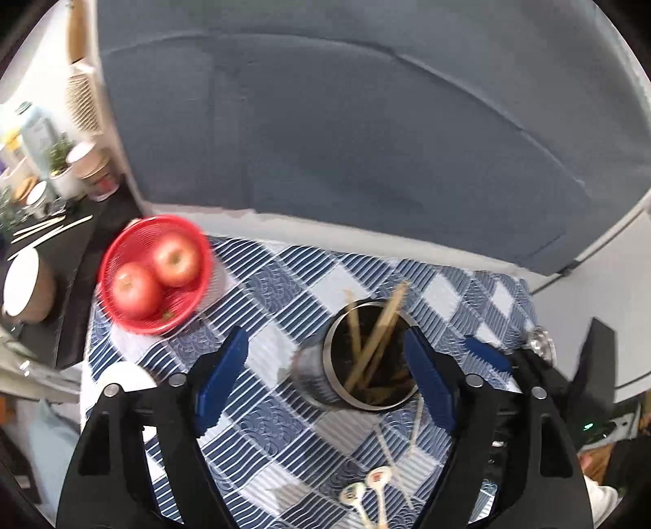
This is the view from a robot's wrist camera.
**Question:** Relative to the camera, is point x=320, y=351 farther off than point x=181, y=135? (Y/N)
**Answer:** N

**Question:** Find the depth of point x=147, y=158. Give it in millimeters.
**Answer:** I'd say 303 mm.

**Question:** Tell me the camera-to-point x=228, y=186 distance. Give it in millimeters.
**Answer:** Depth: 372 mm.

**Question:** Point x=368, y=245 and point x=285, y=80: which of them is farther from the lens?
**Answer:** Point x=368, y=245 sits farther back.

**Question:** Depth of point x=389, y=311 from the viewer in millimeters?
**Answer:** Roughly 228 mm.

